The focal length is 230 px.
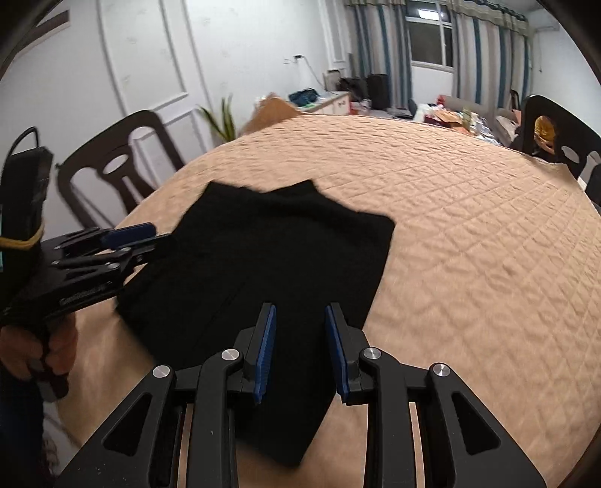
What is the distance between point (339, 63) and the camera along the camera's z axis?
271.7 cm

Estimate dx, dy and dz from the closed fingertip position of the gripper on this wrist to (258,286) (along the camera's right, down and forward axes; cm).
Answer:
(-3.0, -1.2, 3.3)

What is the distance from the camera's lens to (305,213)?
0.690ft

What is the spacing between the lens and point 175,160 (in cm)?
64.4

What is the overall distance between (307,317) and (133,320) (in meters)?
0.160

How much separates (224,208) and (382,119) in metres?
0.471

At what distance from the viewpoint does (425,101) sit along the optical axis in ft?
9.194

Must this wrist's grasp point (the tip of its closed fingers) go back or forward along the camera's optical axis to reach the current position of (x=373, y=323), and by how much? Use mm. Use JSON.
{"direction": "forward", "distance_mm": 26}

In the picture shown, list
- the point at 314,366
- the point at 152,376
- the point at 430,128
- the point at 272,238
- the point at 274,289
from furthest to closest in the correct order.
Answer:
1. the point at 430,128
2. the point at 272,238
3. the point at 274,289
4. the point at 314,366
5. the point at 152,376

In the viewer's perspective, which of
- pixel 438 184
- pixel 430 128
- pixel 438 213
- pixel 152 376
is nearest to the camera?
pixel 152 376

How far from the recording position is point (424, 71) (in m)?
2.466

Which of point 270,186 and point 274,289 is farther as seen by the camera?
point 270,186

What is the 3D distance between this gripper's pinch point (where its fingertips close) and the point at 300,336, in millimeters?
15

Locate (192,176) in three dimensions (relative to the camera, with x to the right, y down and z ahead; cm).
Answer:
(-19.8, -14.0, 38.7)

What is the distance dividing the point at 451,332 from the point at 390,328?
0.049 metres

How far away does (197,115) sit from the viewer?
1.335 m

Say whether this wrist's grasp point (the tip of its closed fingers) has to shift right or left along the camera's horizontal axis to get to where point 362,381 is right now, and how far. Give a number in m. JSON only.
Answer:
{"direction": "right", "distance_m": 0.021}

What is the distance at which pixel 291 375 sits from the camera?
4.66 inches

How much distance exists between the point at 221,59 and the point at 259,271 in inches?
76.18

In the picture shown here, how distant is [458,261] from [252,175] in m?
0.300

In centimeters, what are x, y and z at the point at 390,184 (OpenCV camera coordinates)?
(11.7, -8.6, 27.0)

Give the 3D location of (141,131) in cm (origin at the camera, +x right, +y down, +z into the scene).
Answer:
(-95.8, -73.4, 102.3)

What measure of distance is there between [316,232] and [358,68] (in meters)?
4.361

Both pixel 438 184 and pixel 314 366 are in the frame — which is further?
pixel 438 184

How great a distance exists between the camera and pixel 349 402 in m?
0.067

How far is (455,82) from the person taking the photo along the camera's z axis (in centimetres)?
228.3

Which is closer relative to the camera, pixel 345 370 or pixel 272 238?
pixel 345 370
